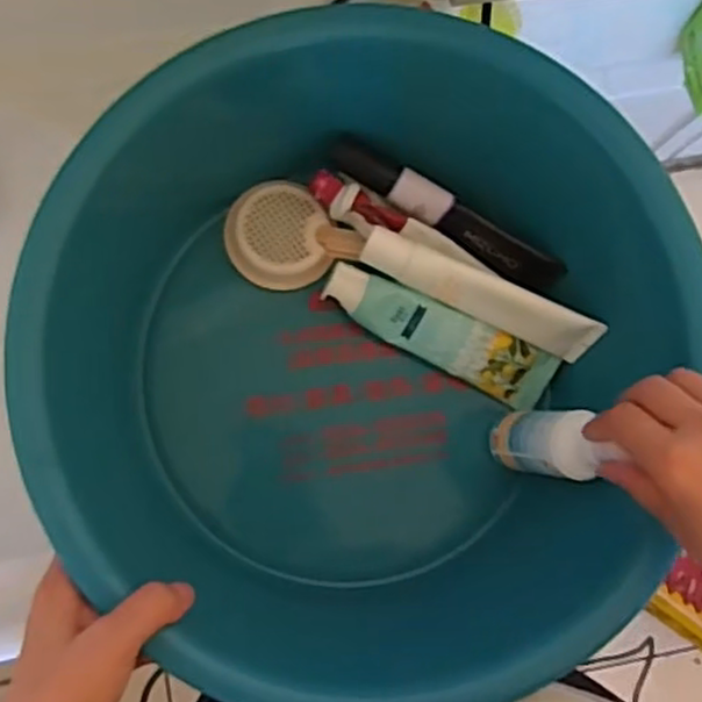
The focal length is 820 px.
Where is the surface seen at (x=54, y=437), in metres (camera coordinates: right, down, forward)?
(-0.147, 0.043, 0.405)

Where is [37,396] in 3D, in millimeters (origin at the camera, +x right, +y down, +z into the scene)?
(-154, 23, 403)

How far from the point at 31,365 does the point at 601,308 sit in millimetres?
342

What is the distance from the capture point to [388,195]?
535 mm

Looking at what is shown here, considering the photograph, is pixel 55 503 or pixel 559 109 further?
pixel 559 109

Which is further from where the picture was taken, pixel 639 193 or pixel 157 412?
pixel 157 412

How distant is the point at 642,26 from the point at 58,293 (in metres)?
0.778

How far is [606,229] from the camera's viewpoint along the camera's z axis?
1.641 ft

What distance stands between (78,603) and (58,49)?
1.379 ft

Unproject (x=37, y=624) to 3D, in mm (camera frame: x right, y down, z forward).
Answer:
(-148, 129, 387)

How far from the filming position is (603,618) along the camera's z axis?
0.433 meters

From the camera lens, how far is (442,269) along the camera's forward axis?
518mm

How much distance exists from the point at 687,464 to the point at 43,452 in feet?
0.986

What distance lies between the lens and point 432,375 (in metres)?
0.559

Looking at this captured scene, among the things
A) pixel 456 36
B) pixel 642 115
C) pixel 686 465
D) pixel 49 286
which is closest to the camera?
pixel 686 465

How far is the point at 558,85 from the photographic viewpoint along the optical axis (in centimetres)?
46.1

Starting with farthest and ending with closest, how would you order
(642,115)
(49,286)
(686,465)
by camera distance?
1. (642,115)
2. (49,286)
3. (686,465)

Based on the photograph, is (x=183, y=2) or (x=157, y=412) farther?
(x=183, y=2)

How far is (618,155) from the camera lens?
463 mm

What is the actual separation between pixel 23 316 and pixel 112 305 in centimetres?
8.3

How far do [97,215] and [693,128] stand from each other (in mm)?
1206

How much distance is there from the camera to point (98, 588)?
39.6 cm

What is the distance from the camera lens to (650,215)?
1.527 ft
